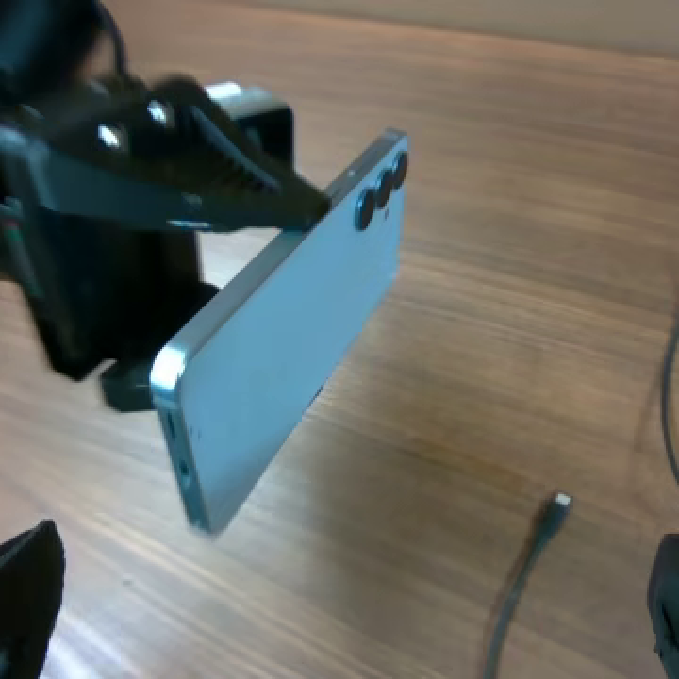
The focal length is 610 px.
### Is the gripper to the left of the phone in the image? Answer yes or no.
no

### If we only count the gripper's forward direction, how far is the phone from the fingertips, in centimetres?
7.2 cm

